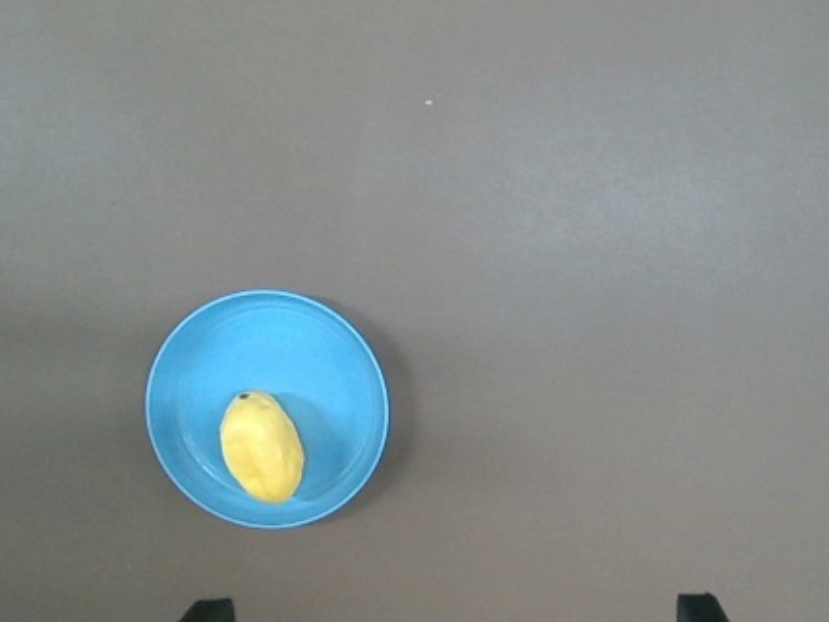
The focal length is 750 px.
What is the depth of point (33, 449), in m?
0.629
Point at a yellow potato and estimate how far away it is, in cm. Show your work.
Pixel: (263, 454)
Edge pixels: (236, 396), (287, 498)
Size in the image = sqrt((287 - 236)^2 + (498 - 396)^2) = 114 px
Physical size ≈ 8.9 cm
Depth = focal length * physical size / size in the image = 750 * 8.9 / 114 = 58.6 cm
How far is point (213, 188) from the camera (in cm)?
60.8
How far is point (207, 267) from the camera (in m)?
0.615
